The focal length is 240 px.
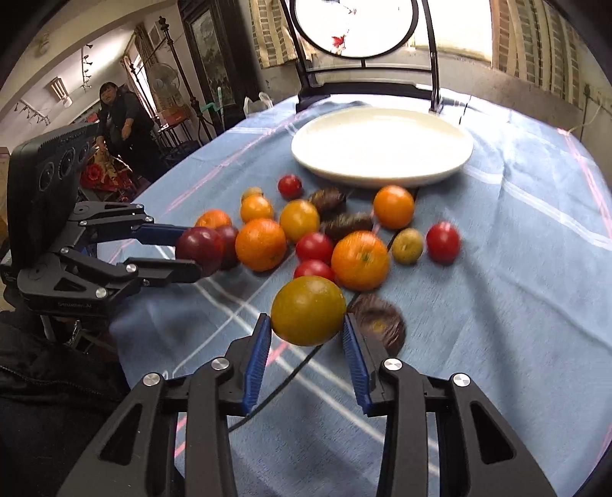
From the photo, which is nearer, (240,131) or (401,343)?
(401,343)

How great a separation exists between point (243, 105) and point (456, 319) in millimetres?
1752

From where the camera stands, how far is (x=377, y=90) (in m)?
0.43

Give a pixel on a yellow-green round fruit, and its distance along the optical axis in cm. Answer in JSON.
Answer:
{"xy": [308, 306], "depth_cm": 10.8}

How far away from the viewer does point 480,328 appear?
12.9cm

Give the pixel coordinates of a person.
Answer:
(122, 122)

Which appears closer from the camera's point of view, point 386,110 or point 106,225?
point 106,225

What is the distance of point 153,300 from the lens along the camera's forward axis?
20.6cm

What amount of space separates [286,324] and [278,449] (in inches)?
3.27

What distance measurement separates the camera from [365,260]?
15.9 cm

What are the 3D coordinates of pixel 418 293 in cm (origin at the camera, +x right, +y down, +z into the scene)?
(8.3, 2.5, 16.2)

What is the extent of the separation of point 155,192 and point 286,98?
4.413 feet

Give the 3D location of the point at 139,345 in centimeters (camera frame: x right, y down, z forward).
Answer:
(-16.0, 8.1, 17.2)

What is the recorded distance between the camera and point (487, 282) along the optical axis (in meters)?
0.14

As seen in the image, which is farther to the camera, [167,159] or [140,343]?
[167,159]

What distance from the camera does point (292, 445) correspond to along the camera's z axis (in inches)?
4.25

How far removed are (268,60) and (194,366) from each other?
1.40 meters

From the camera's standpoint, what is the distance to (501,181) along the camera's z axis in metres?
0.21

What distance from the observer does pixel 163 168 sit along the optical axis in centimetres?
279.5
